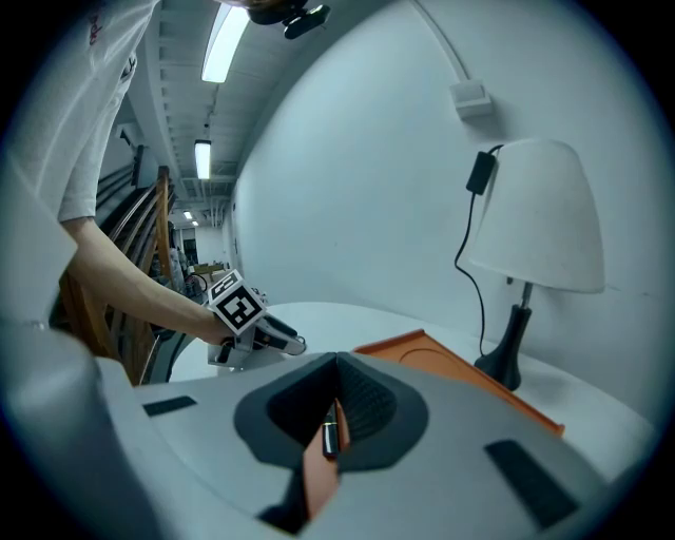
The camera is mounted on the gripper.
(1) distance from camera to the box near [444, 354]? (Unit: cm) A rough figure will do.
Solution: About 19 centimetres.
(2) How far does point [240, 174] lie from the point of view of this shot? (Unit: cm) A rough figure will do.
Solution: I'd estimate 209 centimetres.
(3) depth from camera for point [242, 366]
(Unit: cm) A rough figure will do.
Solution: Maybe 26 centimetres.
